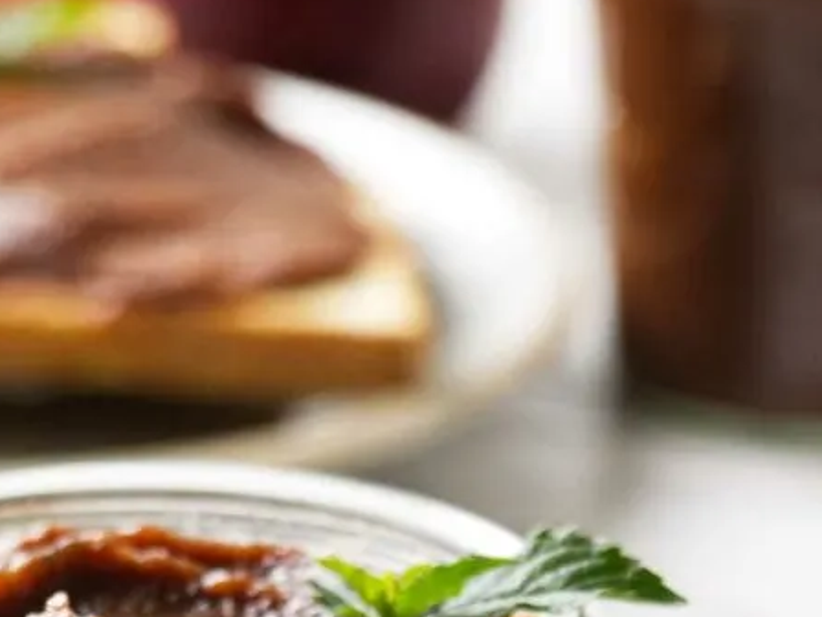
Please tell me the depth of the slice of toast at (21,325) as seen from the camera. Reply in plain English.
66.1 cm from the camera.

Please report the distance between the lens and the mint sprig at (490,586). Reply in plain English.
The mint sprig at (490,586) sits about 43.8 cm away.

